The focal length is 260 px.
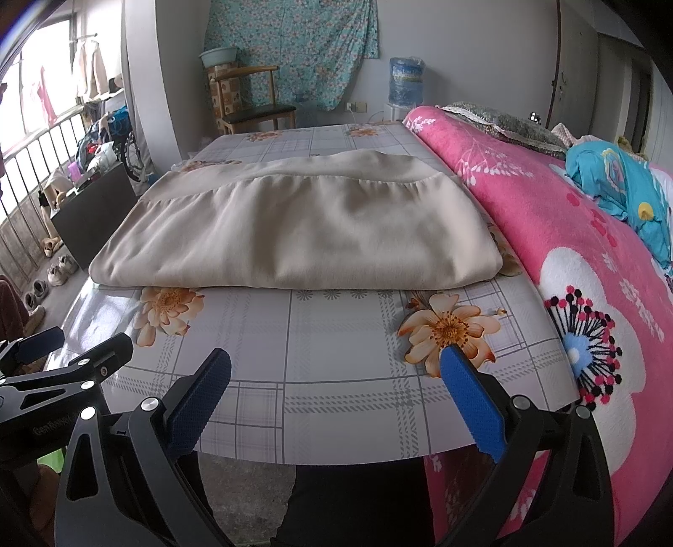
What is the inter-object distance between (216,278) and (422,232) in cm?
21.4

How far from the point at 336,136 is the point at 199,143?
158.9cm

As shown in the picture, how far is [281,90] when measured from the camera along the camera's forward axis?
1.63 m

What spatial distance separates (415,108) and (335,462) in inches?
39.81

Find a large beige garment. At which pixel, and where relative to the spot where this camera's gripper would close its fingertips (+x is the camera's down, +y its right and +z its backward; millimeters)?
(294, 236), offset (-79, -40, -128)

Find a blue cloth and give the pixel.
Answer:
(622, 184)

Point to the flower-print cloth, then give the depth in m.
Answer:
(336, 362), 0.198 m

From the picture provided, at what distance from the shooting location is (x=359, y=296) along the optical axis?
9.58 inches

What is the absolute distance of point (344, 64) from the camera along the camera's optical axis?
1.48 meters

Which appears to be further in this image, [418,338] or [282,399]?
[418,338]

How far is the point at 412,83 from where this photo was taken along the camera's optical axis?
1.41 metres

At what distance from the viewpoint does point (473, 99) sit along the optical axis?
158.2 centimetres

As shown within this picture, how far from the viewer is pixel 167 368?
0.620 feet

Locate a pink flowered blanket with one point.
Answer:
(568, 252)

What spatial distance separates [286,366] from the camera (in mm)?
196

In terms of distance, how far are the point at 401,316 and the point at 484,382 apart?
0.15 metres

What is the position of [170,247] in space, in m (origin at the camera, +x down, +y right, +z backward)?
(-0.037, -0.193, -0.264)

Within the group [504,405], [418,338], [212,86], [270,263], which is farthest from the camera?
[212,86]

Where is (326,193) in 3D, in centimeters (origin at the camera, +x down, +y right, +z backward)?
(-9.9, -0.8, -29.4)

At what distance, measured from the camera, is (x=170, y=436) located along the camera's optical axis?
2.14 inches

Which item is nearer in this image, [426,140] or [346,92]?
[426,140]
